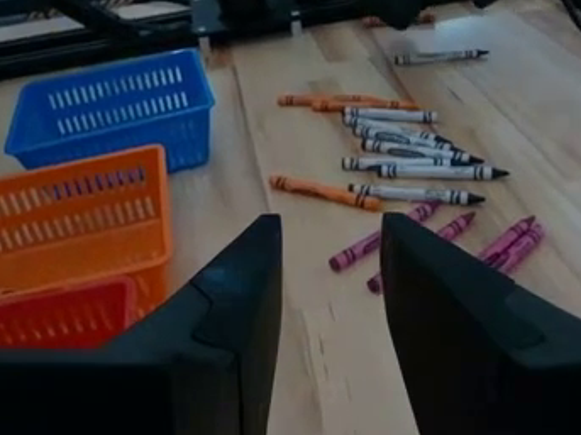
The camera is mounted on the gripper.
Taking rightward in the camera view as positive, is the sideways position of the magenta crayon seen at column 458, row 225 minus that of the gripper negative or positive?
Answer:
positive
If one sentence says the orange basket seen at column 51, row 225 is not left of centre and another says the orange basket seen at column 51, row 225 is not right of centre, which sentence is wrong, the first or the second?
Answer:
the first
Someone facing the camera is told to glance toward the orange basket seen at column 51, row 225. With 12 o'clock straight ahead, should they glance nearer 3 o'clock or 9 o'clock?
Answer:
3 o'clock
